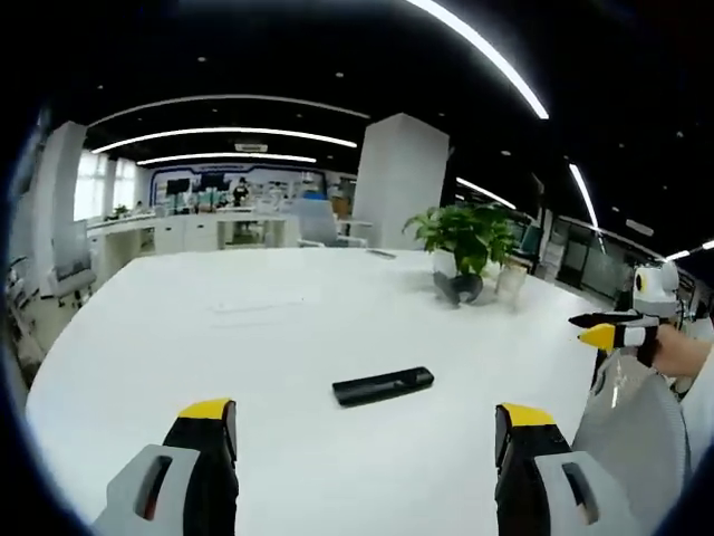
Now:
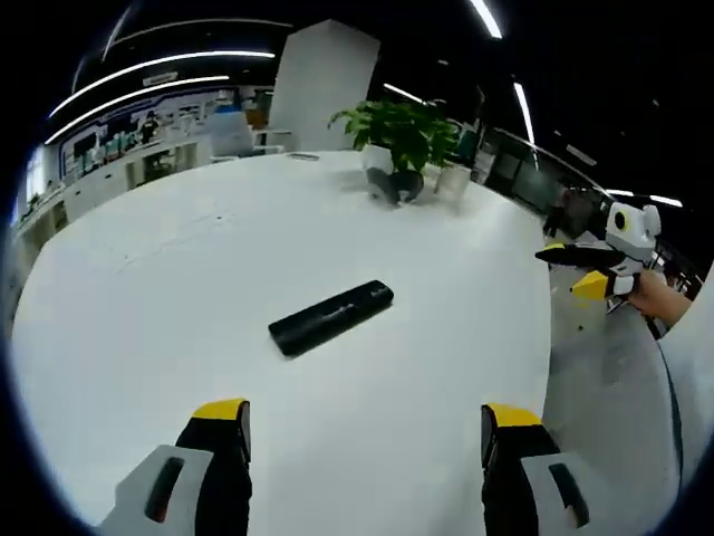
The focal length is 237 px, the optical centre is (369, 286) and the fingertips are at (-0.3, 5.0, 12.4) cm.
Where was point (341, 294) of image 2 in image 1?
[392, 373]
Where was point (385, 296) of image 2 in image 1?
[427, 379]
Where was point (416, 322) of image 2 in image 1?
[453, 401]
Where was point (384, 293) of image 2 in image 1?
[427, 377]
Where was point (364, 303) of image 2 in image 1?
[410, 381]
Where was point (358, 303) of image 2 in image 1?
[405, 380]
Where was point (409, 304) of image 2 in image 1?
[449, 387]
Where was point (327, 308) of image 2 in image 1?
[379, 380]
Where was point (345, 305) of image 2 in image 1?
[394, 380]
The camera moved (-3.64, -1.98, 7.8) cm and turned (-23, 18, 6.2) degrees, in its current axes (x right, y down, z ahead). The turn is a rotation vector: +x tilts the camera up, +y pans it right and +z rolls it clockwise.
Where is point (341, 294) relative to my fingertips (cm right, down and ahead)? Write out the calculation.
Match in image 1: (392, 373)
Lens distortion: too large to triangulate
Estimated depth: about 27.3 cm
Right of the camera = (x - centre x) * depth / focal length = (341 - 369) * 27.3 / 237 = -3.2 cm
Down from the camera = (y - centre y) * depth / focal length = (294 - 286) * 27.3 / 237 = 0.9 cm
Offset = (right, down, depth) - fingertips = (-3.2, 0.9, 27.3) - (-0.3, 5.0, 12.4) = (-2.9, -4.1, 14.9) cm
If I closed now, would that point be between the fingertips? no
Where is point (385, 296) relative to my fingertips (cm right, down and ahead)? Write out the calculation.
Match in image 1: (427, 379)
Lens distortion: too large to triangulate
Estimated depth: about 28.6 cm
Right of the camera = (x - centre x) * depth / focal length = (385 - 369) * 28.6 / 237 = 1.9 cm
Down from the camera = (y - centre y) * depth / focal length = (296 - 286) * 28.6 / 237 = 1.2 cm
Offset = (right, down, depth) - fingertips = (1.9, 1.2, 28.6) - (-0.3, 5.0, 12.4) = (2.2, -3.8, 16.2) cm
If I closed now, would that point be between the fingertips? no
